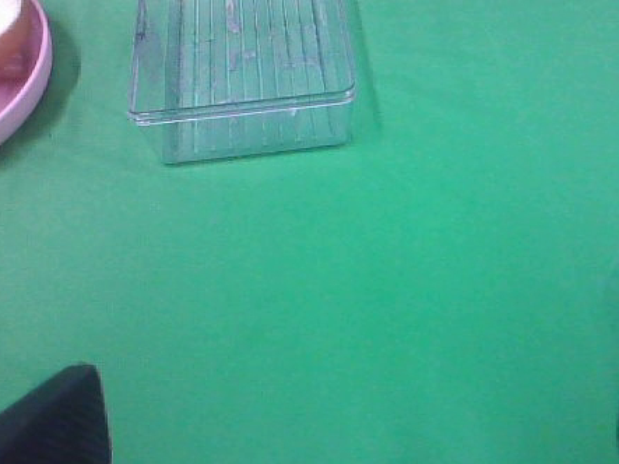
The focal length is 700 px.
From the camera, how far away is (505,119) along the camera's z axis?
0.43 m

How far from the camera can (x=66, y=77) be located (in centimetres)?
48.9

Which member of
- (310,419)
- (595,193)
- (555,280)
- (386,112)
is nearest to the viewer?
(310,419)

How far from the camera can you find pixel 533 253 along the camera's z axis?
0.38 metres

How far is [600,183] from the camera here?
1.306 feet

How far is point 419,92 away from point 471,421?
0.22 metres

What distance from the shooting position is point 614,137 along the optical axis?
1.368 feet

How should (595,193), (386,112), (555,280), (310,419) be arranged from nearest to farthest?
(310,419)
(555,280)
(595,193)
(386,112)

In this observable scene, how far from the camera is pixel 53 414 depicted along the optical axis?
104mm

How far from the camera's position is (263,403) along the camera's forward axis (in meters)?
0.34

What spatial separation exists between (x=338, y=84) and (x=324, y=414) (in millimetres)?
224

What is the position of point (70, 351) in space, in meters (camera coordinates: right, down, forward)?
(-0.121, 0.061, 0.367)

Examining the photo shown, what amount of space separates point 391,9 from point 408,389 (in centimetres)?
29.2

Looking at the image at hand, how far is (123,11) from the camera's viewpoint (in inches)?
20.69

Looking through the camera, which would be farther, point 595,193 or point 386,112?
point 386,112

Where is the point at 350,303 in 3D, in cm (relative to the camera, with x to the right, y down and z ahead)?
(2.1, 3.8, 36.8)

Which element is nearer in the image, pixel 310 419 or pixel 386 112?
pixel 310 419

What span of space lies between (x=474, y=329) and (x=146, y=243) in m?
0.19

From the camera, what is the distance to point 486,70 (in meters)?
0.46

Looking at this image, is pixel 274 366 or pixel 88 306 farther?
pixel 88 306

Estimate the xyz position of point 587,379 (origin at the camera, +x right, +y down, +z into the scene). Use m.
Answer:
(0.134, 0.071, 0.332)

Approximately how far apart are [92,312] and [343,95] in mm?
178

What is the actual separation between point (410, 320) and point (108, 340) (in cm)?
15.5
